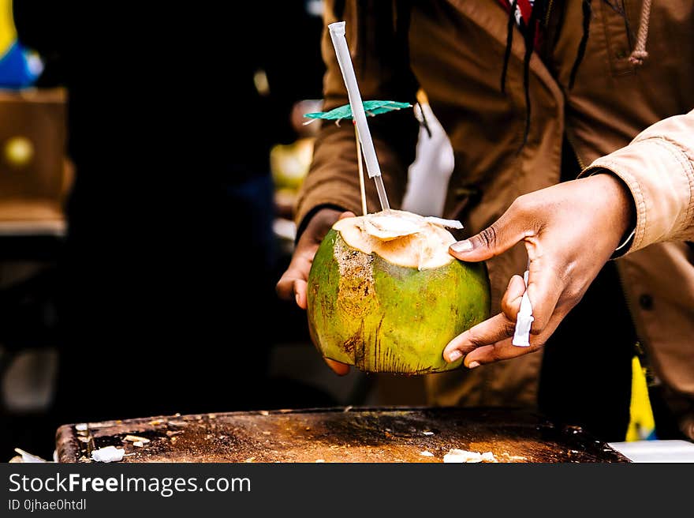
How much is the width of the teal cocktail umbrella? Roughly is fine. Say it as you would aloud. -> nine centimetres
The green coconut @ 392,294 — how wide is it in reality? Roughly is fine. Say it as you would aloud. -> fifteen centimetres
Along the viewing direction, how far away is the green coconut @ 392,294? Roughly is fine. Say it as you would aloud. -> one hundred four centimetres
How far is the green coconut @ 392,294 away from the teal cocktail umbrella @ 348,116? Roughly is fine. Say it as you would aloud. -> sixteen centimetres
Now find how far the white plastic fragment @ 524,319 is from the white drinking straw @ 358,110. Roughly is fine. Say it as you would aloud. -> twenty-three centimetres
